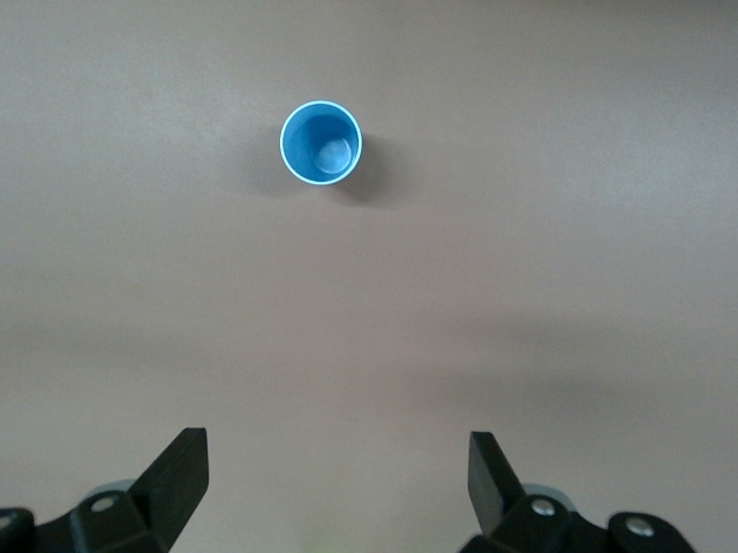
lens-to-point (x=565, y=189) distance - 53.3 cm.
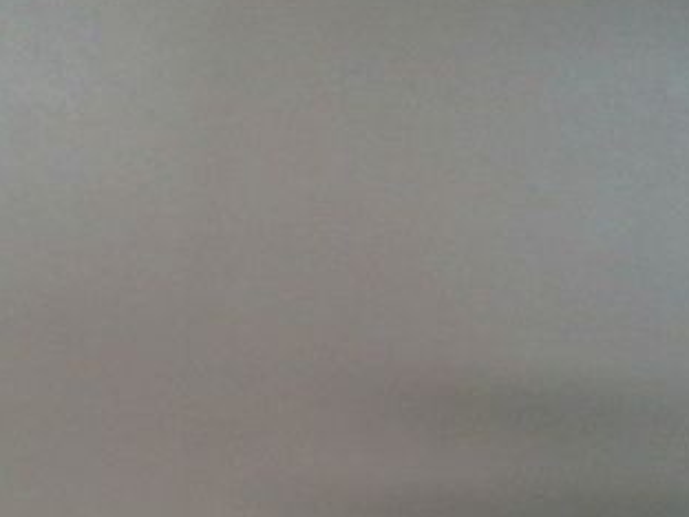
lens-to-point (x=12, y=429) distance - 51.6 cm.
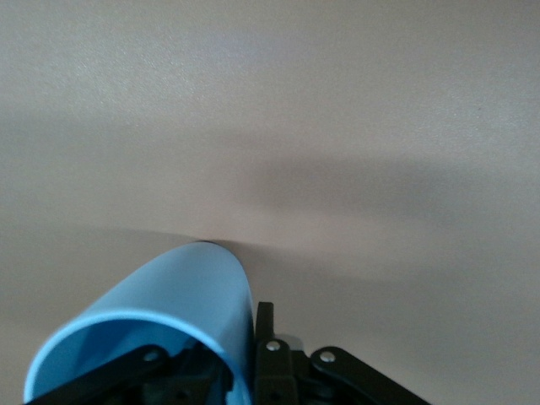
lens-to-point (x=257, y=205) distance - 20.2 cm.
